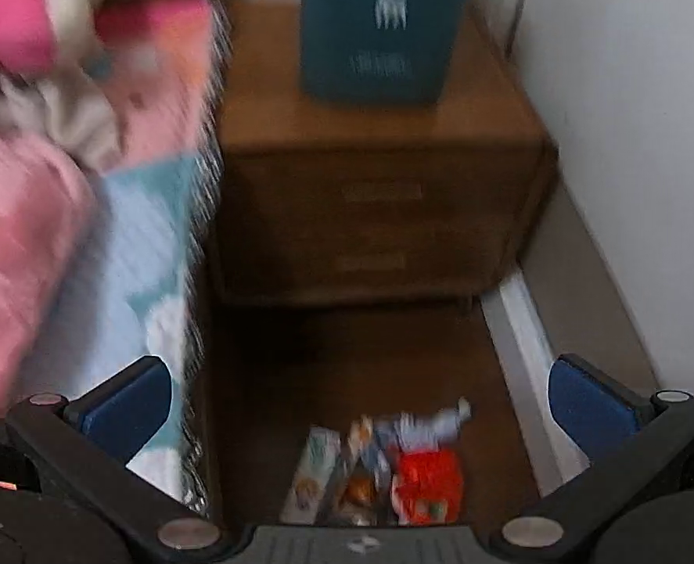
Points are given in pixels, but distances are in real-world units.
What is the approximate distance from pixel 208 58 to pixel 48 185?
15.27 inches

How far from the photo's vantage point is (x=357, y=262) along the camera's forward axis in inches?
36.90

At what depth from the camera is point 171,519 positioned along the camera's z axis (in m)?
0.066

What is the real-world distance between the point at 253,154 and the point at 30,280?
0.357m

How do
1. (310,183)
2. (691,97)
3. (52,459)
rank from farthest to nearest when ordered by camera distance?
1. (310,183)
2. (691,97)
3. (52,459)

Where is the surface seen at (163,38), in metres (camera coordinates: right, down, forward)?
(-0.277, -0.356, 0.792)

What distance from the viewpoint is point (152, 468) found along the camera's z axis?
44.2cm

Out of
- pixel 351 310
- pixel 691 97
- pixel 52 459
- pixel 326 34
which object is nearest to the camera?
pixel 52 459

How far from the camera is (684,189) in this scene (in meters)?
0.596

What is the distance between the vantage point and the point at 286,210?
2.656 feet

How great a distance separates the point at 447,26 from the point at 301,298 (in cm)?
51.8

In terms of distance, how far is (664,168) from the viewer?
0.626 meters

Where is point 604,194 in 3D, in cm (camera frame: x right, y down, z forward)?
(36.5, -11.8, 77.2)

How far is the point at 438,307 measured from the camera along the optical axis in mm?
1154

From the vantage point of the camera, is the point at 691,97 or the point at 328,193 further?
the point at 328,193

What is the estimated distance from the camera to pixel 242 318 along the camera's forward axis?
106.1cm

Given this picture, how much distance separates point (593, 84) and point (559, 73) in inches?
4.20

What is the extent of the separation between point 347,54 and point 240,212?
0.263 metres

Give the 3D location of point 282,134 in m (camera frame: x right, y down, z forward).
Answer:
(-0.081, -0.184, 0.722)

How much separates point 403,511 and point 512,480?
0.731 ft

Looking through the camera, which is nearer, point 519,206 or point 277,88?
point 277,88

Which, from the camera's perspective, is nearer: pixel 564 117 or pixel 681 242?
pixel 681 242

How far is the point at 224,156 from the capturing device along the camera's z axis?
2.326 ft
